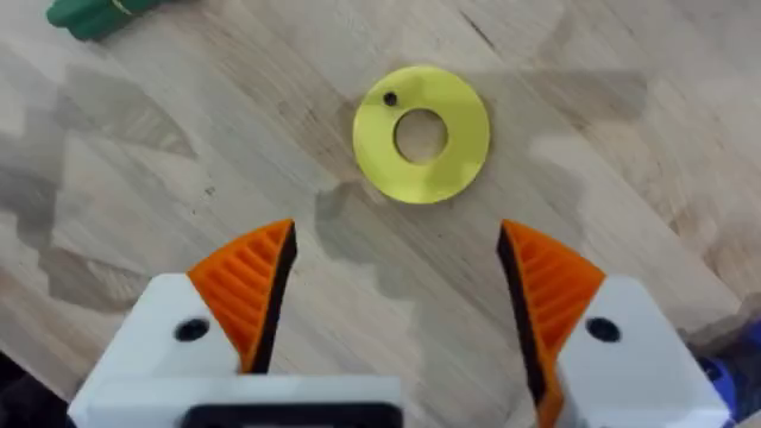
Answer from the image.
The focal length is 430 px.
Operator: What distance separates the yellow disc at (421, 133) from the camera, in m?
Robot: 0.295 meters
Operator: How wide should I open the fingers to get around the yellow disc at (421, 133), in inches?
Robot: 3.5 inches
